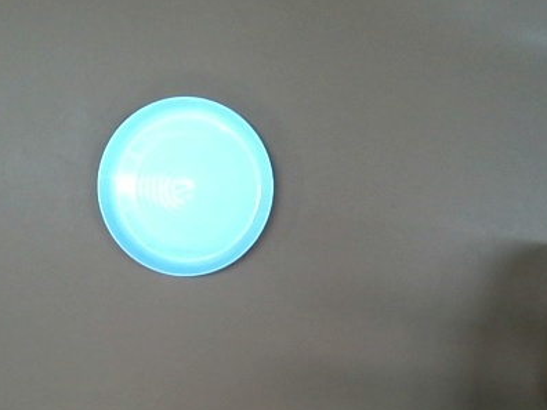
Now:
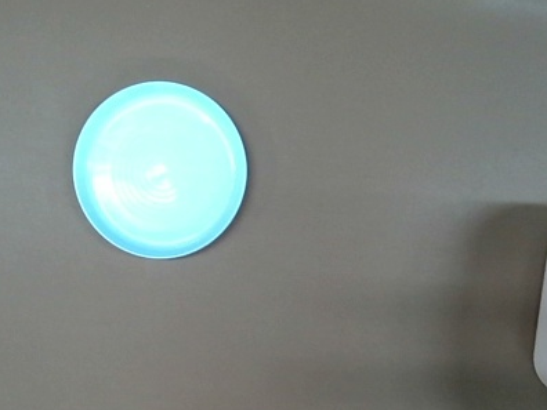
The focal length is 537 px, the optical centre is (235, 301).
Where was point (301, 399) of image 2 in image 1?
out of view
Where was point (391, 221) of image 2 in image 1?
[416, 253]
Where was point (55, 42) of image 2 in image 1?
[89, 50]
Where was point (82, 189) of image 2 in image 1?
[105, 200]
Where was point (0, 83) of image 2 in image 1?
[31, 88]
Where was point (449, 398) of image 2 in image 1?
out of view
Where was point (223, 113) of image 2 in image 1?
[253, 133]
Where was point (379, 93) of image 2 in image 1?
[413, 122]
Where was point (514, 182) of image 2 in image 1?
[545, 223]
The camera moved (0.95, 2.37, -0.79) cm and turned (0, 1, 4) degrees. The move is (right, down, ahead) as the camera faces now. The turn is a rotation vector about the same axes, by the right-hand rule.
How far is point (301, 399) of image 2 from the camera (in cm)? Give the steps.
Match in image 1: out of view, so can't triangulate
Depth ~ 61.8 cm
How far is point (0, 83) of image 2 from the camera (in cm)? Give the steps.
Match in image 1: (31, 88)
Lens distortion: small
With the camera's turn undone = (31, 88) rotated by (0, -1, -4) degrees = (6, 102)
Shift in y = 102 - 83 = 19 px
Pixels from centre = 102 - 301 = -199 px
Depth = (focal length * move down - pixels from centre * move ahead) / shift = (537 * 2.37 - (-199) * (-0.79)) / 19 = (1272.69 - 157.21) / 19 = 1115.48 / 19 = 58.7 cm
